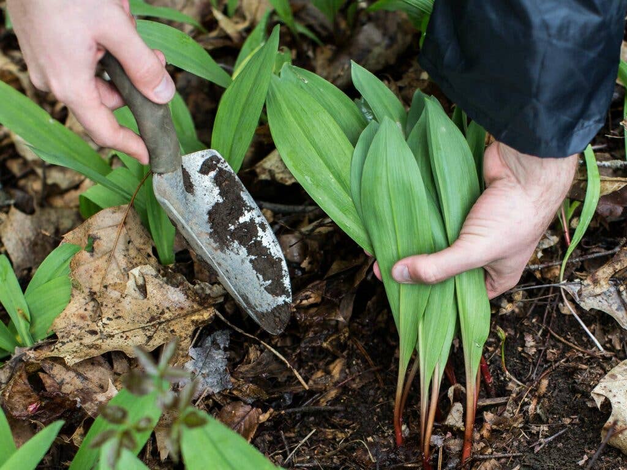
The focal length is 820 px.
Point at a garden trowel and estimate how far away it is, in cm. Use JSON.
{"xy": [212, 211], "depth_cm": 62.2}
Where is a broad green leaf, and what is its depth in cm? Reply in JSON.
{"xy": [454, 215], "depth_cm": 59.1}
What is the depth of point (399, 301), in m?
0.60
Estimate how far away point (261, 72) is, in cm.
63.4
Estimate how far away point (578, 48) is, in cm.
51.6
